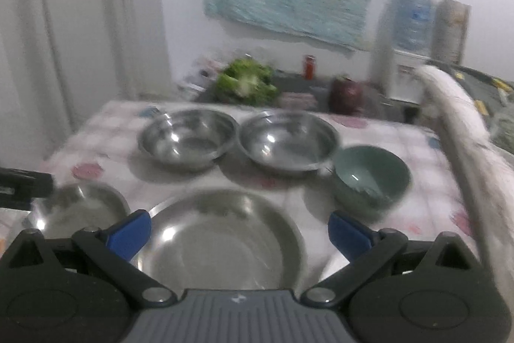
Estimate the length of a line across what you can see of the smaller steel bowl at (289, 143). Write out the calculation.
Real size ≈ 15.6 cm
Edges: (237, 139), (338, 144)
Apparent size = sqrt((338 - 237)^2 + (144 - 139)^2) = 101 px
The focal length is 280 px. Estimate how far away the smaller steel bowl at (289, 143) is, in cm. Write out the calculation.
Depth = focal length * real size / apparent size = 280 * 15.6 / 101 = 43.2 cm
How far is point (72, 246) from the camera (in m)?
0.076
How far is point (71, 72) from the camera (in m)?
1.270
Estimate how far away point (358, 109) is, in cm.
69.7
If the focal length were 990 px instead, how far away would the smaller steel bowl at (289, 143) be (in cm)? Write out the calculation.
Depth = focal length * real size / apparent size = 990 * 15.6 / 101 = 152.9 cm
